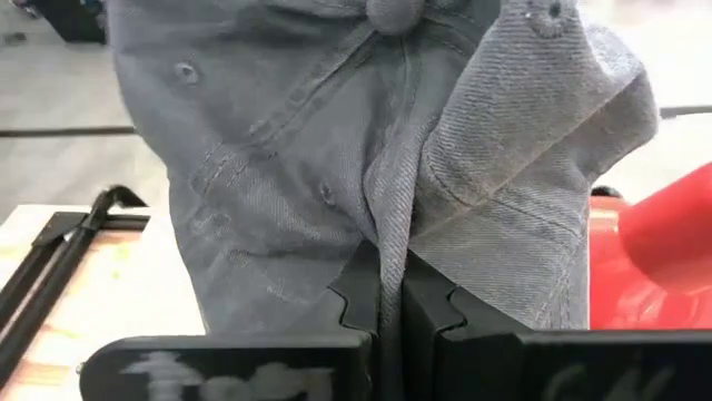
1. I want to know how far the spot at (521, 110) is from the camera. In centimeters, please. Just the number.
8.2
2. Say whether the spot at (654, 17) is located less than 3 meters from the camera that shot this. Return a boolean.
true
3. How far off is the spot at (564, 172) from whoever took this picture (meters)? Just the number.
0.103
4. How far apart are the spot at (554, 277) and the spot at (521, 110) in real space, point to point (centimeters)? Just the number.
5.3
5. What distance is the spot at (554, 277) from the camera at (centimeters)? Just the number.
10.5
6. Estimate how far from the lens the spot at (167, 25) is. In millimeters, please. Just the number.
119
